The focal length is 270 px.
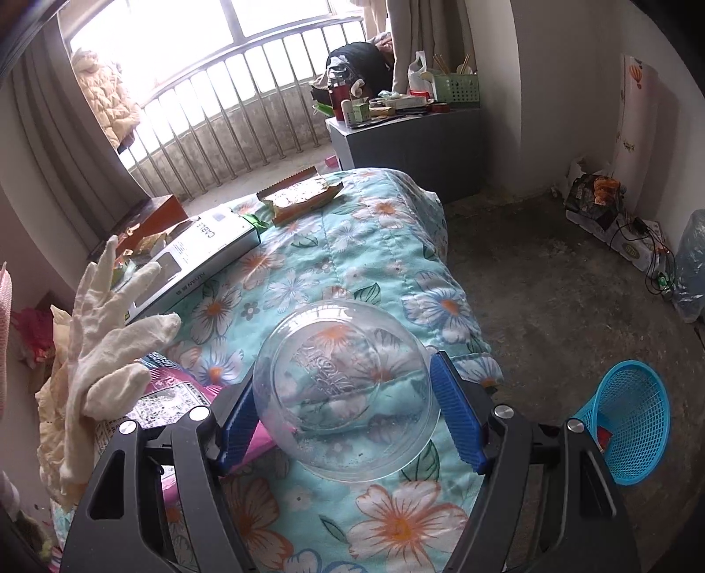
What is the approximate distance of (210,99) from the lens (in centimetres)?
149.9

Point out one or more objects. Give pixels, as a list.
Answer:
- clear plastic dome lid [346, 392]

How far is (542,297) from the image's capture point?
0.692 metres

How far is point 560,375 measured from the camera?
53.3 centimetres

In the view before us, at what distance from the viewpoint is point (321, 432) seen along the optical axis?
0.098m

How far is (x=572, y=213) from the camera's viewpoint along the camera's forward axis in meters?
0.815

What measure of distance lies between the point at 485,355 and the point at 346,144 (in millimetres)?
879

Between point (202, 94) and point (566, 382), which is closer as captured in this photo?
point (566, 382)

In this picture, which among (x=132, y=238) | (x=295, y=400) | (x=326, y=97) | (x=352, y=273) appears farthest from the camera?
(x=326, y=97)

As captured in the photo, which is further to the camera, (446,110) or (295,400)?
(446,110)

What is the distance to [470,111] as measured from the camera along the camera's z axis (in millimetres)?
801

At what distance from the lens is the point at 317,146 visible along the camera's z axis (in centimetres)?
200.7

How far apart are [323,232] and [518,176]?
1095 mm

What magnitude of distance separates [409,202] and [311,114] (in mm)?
2024

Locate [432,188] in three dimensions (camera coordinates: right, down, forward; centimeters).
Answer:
(33.8, -42.0, 101.4)

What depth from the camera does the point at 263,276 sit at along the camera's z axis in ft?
0.806

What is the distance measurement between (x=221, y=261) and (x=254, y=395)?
0.670ft

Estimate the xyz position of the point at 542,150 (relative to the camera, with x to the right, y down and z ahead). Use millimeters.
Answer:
(833, -612, 832)
